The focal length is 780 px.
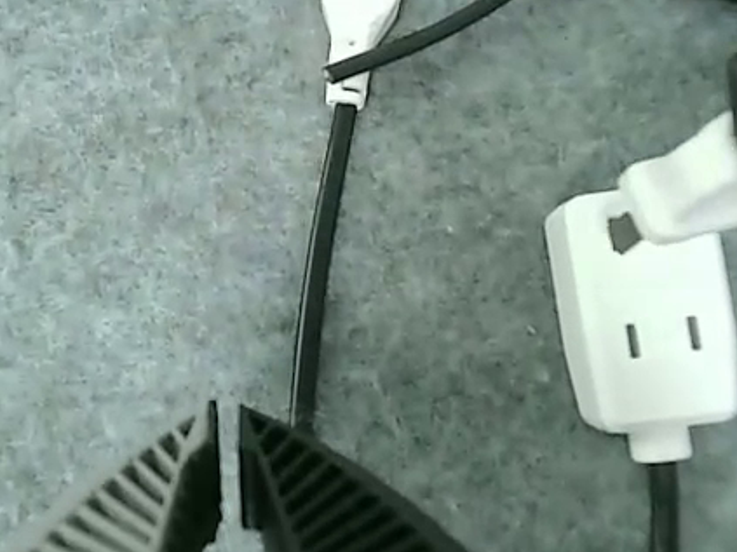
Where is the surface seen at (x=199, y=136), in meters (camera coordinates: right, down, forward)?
(-0.042, -0.035, 0.194)

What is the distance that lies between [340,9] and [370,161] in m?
0.037

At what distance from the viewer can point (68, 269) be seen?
0.185 m

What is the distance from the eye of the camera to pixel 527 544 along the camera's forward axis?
0.566 ft

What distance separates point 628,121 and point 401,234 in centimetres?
6.0

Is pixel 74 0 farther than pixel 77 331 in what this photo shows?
Yes

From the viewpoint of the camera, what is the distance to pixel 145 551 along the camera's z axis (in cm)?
8.7

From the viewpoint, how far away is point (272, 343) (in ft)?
0.596

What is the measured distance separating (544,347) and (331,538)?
10.0 cm

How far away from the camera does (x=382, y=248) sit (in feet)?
0.614

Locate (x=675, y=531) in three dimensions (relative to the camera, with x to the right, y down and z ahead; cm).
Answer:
(6.5, 5.4, 17.3)

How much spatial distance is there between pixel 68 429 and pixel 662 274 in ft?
0.439

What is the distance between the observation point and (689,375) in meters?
0.163

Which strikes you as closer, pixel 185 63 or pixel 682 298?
pixel 682 298

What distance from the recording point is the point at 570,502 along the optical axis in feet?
0.573

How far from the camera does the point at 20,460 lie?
0.175 meters

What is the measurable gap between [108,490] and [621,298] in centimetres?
11.0

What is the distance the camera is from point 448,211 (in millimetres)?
189

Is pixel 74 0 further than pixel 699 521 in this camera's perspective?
Yes

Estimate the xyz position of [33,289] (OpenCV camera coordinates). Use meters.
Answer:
(-0.081, 0.003, 0.184)

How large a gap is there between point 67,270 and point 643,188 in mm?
129
